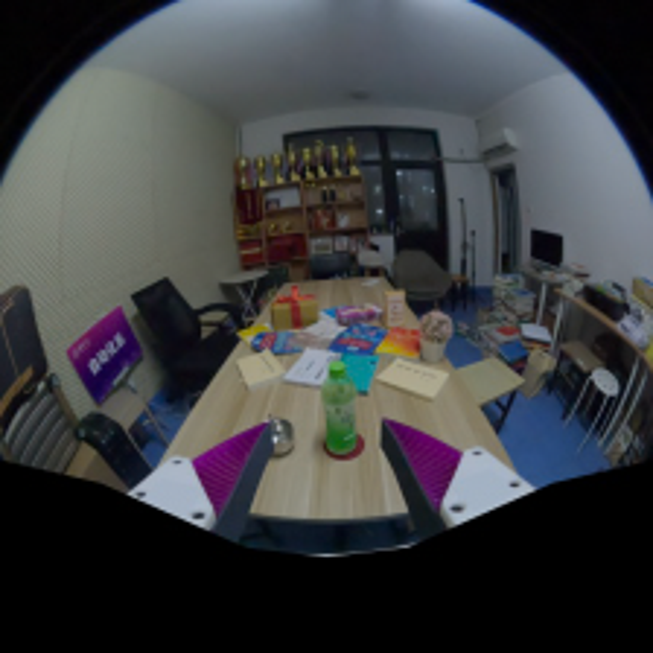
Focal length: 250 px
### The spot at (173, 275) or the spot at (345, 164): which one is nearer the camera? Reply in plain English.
Weighing the spot at (173, 275) against the spot at (345, 164) for camera distance, the nearer is the spot at (173, 275).

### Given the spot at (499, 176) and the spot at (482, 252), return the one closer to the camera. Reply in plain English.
Checking the spot at (499, 176) against the spot at (482, 252), the one with less depth is the spot at (499, 176).

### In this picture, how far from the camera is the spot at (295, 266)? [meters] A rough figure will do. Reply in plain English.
As far as I can tell, the spot at (295, 266) is 3.4 m from the camera.

